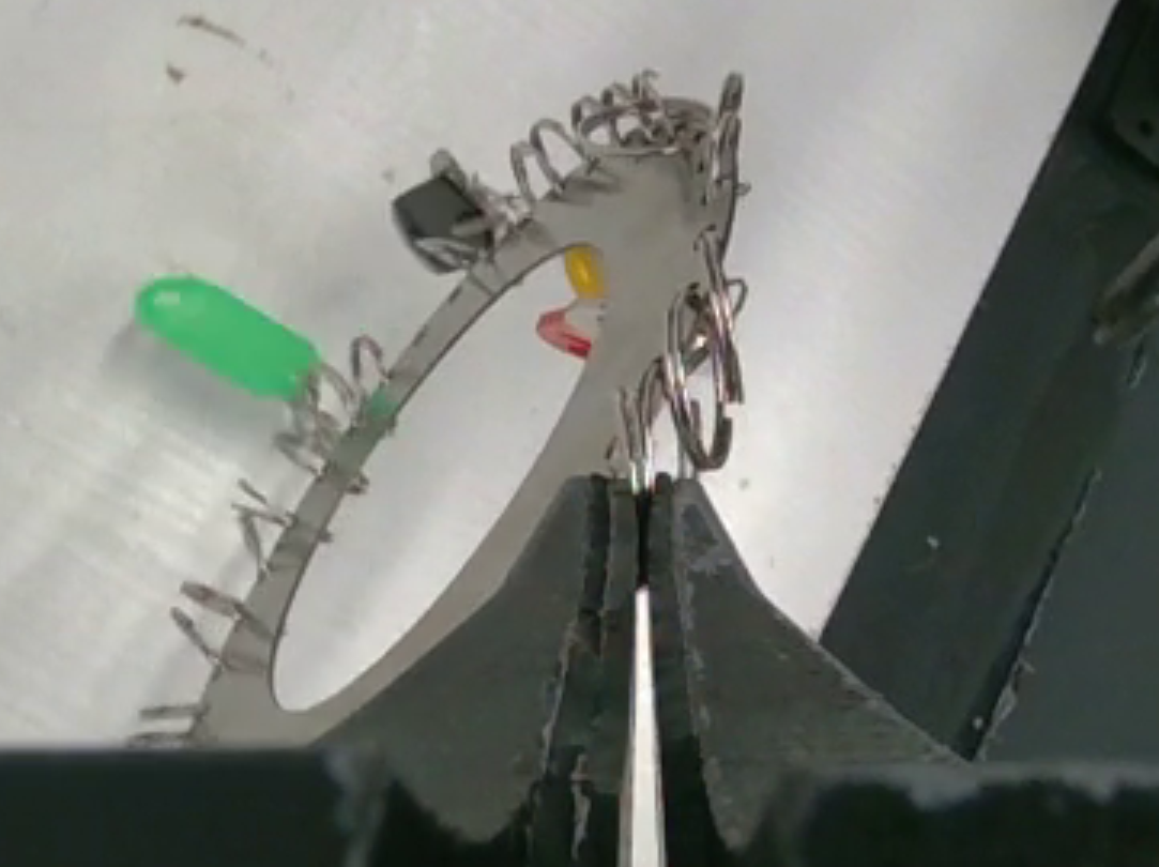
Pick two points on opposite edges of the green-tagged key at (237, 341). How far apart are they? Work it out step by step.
Real size ≈ 4.3 cm
Endpoints: (147, 287), (304, 381)
Apparent size = √((304 − 147)² + (381 − 287)²) = 183 px
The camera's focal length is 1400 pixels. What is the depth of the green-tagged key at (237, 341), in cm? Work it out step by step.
Distance = focal length × real size ÷ apparent size = 1400 × 4.3 ÷ 183 = 32.9 cm
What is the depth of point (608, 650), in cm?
9.6
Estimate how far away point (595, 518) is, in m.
0.127
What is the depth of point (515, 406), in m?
0.371
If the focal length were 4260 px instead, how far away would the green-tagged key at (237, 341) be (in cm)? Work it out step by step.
Distance = focal length × real size ÷ apparent size = 4260 × 4.3 ÷ 183 = 100.1 cm
